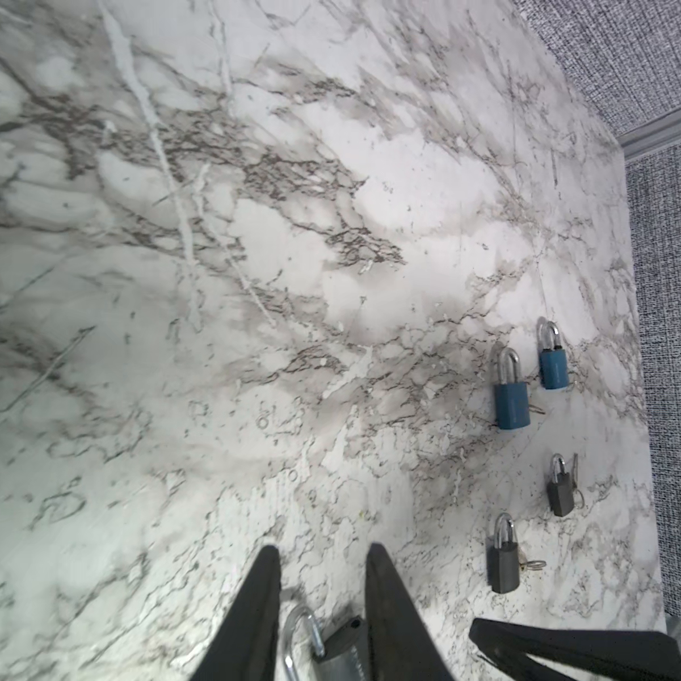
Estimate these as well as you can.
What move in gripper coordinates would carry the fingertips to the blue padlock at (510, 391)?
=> Right by 6.2 inches; down by 3.1 inches; forward by 7.8 inches.
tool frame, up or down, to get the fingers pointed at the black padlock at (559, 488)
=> Down.
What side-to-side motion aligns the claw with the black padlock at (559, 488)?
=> Right by 8.8 inches.
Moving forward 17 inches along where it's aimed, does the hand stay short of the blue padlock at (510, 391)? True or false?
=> False.
